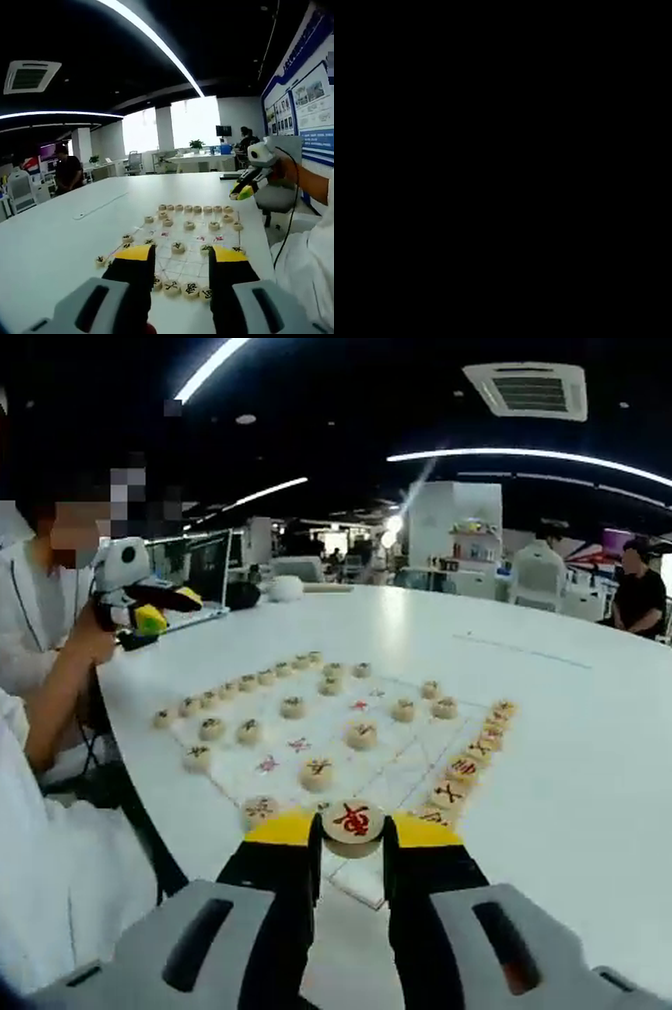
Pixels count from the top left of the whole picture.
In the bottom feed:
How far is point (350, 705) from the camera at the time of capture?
1.050 ft

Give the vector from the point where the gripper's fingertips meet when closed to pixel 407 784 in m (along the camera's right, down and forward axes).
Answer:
(0.034, 0.025, 0.077)

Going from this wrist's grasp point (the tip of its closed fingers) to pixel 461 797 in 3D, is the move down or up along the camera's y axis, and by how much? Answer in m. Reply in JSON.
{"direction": "down", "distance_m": 0.025}

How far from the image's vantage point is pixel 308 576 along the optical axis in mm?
1730

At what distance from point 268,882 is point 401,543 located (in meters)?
5.215

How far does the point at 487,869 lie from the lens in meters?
0.127

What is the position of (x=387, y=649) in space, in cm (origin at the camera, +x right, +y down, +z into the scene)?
(8.5, -4.1, 48.8)

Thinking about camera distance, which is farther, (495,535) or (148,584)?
(495,535)

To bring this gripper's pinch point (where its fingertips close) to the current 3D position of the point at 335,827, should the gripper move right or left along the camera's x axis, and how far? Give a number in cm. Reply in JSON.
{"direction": "left", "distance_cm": 1.8}

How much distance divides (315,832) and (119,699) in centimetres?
39.5

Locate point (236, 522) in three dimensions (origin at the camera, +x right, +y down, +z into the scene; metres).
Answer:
(-2.047, -3.056, 5.202)

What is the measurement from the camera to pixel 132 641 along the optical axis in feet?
1.908

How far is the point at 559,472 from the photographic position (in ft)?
9.658

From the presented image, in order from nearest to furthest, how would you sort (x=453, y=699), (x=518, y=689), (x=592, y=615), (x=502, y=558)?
(x=453, y=699) < (x=518, y=689) < (x=592, y=615) < (x=502, y=558)

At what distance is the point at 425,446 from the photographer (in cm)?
315.3

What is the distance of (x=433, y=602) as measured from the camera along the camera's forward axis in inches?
34.88

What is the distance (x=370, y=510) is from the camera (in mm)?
4841

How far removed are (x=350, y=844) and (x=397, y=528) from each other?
525.2cm

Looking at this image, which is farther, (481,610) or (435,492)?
(435,492)

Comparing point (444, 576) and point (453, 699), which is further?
point (444, 576)

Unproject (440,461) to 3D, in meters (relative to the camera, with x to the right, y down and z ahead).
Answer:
(1.701, -3.599, 3.847)

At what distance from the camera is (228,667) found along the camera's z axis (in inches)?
17.35

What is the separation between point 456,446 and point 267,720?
442.2 cm

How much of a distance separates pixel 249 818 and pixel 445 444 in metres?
4.576

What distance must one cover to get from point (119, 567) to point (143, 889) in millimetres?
368

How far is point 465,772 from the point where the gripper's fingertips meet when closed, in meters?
0.101

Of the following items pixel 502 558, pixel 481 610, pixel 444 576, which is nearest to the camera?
pixel 481 610
